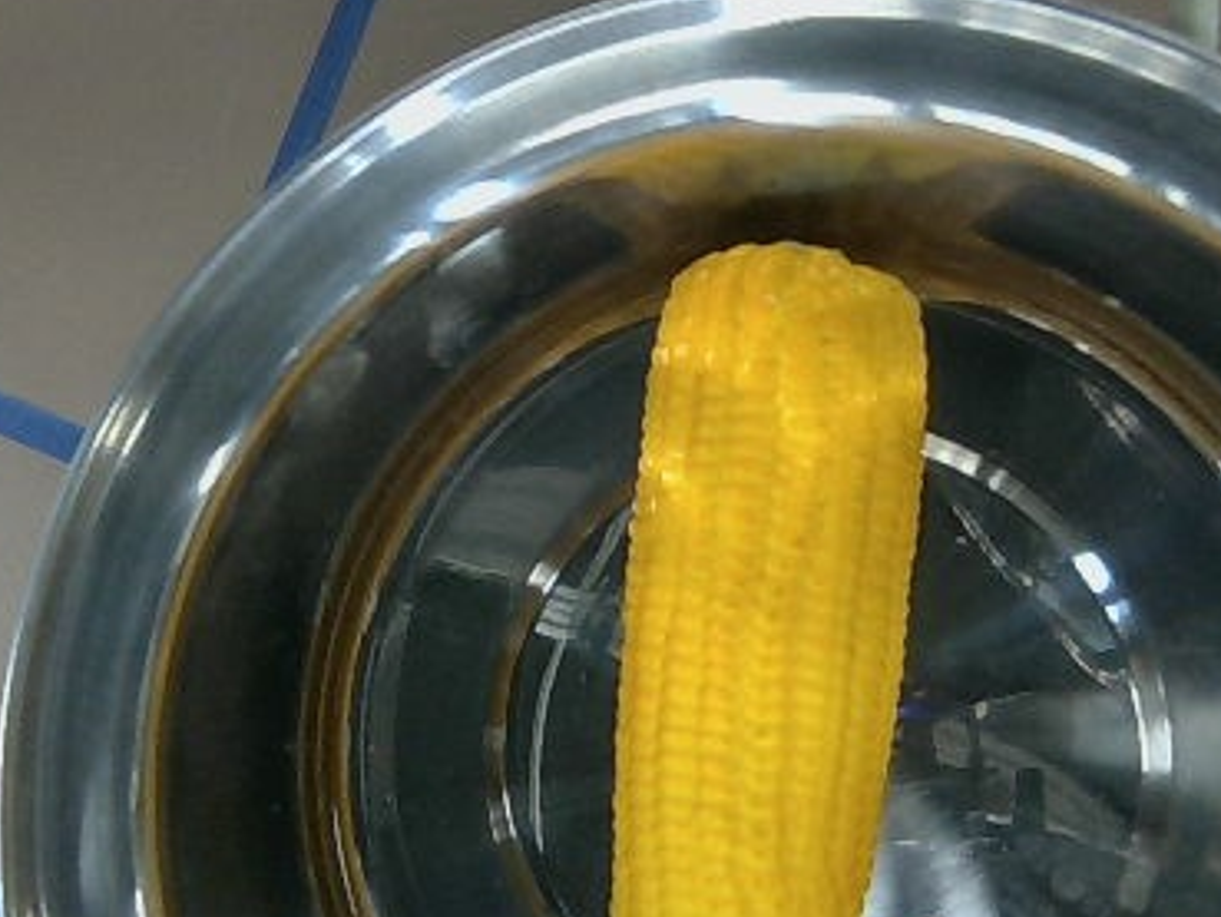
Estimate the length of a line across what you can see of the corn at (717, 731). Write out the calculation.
True span ≈ 4.6 cm
Edge pixels: (620, 721), (887, 749)
Apparent span = √((887 − 620)² + (749 − 721)²) = 268 px
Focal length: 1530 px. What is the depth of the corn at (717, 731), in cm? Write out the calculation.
Depth = focal length × true span / apparent span = 1530 × 4.6 / 268 = 26.3 cm
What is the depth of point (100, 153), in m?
0.396
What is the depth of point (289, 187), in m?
0.241
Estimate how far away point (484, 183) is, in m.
0.244
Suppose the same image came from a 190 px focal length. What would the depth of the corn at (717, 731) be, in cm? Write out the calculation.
Depth = focal length × true span / apparent span = 190 × 4.6 / 268 = 3.3 cm
